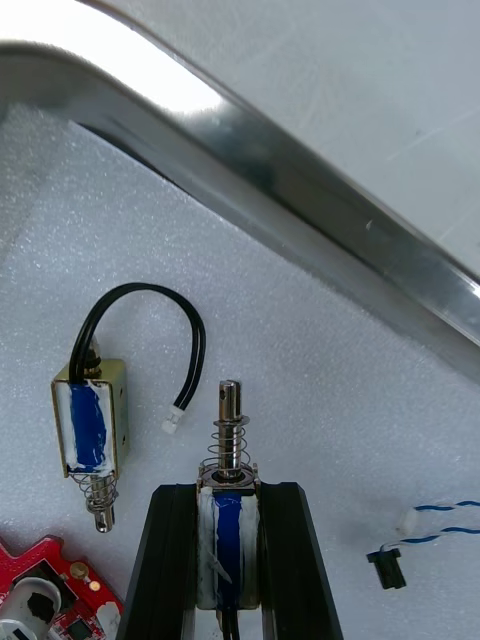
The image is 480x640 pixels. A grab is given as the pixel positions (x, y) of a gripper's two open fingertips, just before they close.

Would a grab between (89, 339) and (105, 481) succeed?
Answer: No

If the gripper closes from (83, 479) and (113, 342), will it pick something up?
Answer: No

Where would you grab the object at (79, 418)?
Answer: [[30, 417], [164, 415]]

